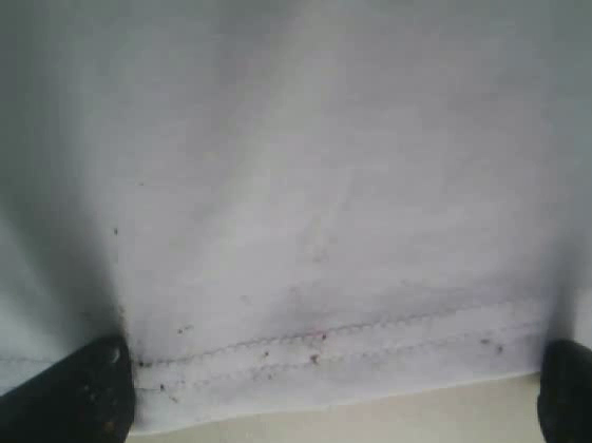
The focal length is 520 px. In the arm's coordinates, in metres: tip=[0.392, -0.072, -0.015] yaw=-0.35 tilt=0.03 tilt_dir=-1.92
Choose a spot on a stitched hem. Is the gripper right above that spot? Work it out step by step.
Stitched hem: at (339, 343)
Spot straight below the gripper: (334, 355)
Gap right in the picture: about 0.001 m
Gap up in the picture: about 0.003 m
Picture right, in the arm's axes = (cos(yaw), sin(yaw)) = (cos(-0.35), sin(-0.35)) = (0.939, -0.343)
Picture up, in the arm's axes = (-sin(yaw), cos(yaw)) = (0.343, 0.939)
Move = gap right * picture right + gap up * picture up = 0.001 * (0.939, -0.343) + 0.003 * (0.343, 0.939) = (0.002, 0.002) m
Goal = tip + move = (0.392, -0.072) + (0.002, 0.002) = (0.394, -0.070) m
Length of the move = sqrt(0.002^2 + 0.002^2) = 0.003 m
Lined up (within 0.02 m)? 0.003 < 0.02, so yes
